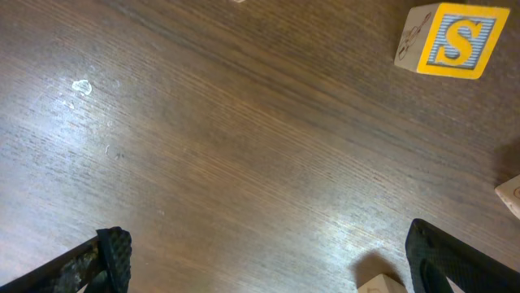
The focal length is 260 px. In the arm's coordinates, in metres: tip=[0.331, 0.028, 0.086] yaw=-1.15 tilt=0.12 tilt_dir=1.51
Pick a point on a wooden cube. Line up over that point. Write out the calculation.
Wooden cube: pixel (508, 190)
Where the gripper would land: (274, 142)
Gap right in the image ≈ 0.155 m
Gap up in the image ≈ -0.023 m
Image right, in the arm's axes = (cos(yaw), sin(yaw)) = (cos(-1.15), sin(-1.15)) = (0.408, -0.913)
Image up, in the arm's axes = (-sin(yaw), cos(yaw)) = (0.913, 0.408)
Move = gap right * image right + gap up * image up = 0.155 * (0.408, -0.913) + (-0.023) * (0.913, 0.408) = (0.042, -0.151) m
Goal = tip + move = (0.331, 0.028) + (0.042, -0.151) = (0.373, -0.123) m
Length of the move = sqrt(0.042^2 + (-0.151)^2) = 0.157 m
Already lined up (within 0.02 m)? 0.157 >= 0.02, so no
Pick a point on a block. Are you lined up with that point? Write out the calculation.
Block: pixel (452, 31)
Where the gripper would land: (274, 142)
Gap right in the image ≈ 0.080 m
Gap up in the image ≈ 0.071 m
Image right, in the arm's axes = (cos(yaw), sin(yaw)) = (cos(-1.15), sin(-1.15)) = (0.408, -0.913)
Image up, in the arm's axes = (-sin(yaw), cos(yaw)) = (0.913, 0.408)
Move = gap right * image right + gap up * image up = 0.080 * (0.408, -0.913) + 0.071 * (0.913, 0.408) = (0.097, -0.044) m
Goal = tip + move = (0.331, 0.028) + (0.097, -0.044) = (0.428, -0.016) m
Length of the move = sqrt(0.097^2 + (-0.044)^2) = 0.107 m
Lined up (within 0.02 m)? 0.107 >= 0.02, so no
